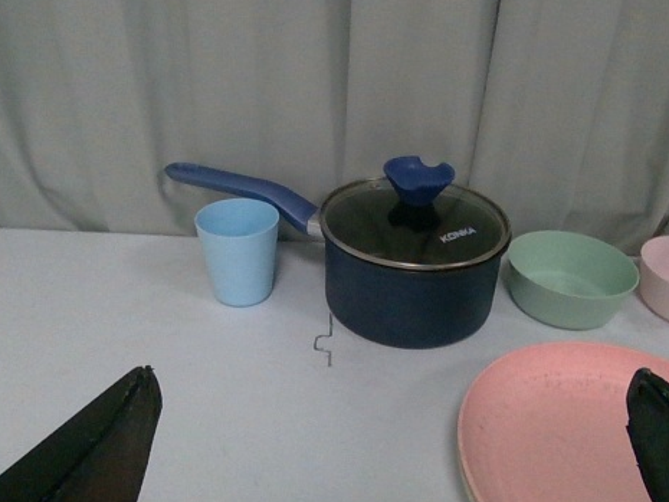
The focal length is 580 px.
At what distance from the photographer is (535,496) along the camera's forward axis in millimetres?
366

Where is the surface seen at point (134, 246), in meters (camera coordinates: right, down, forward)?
(-0.224, -0.005, 0.639)

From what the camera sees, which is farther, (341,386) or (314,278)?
(314,278)

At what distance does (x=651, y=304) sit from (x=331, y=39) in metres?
0.39

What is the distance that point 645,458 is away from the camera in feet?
0.31

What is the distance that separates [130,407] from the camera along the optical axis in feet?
0.29

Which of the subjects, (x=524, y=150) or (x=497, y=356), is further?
(x=524, y=150)

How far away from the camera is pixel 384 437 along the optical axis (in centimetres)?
41.9

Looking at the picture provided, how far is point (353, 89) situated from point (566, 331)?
0.30 meters

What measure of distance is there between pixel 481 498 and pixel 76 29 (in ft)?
1.63

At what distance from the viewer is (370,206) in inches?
20.84

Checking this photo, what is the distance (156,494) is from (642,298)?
0.48 m

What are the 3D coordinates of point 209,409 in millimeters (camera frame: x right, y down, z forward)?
(-97, 122, 442)

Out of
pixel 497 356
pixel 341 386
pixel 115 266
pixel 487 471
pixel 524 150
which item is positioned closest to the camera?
pixel 487 471

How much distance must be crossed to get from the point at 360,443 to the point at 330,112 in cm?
30.4

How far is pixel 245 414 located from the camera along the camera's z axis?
0.44 m

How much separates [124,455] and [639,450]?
0.277ft

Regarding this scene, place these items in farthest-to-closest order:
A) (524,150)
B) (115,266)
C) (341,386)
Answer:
(115,266)
(524,150)
(341,386)

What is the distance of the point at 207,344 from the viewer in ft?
1.67

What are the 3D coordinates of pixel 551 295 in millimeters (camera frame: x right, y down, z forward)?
(194, 40, 514)

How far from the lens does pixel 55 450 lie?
0.251ft

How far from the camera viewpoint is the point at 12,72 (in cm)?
54.6

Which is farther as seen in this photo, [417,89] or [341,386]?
[417,89]
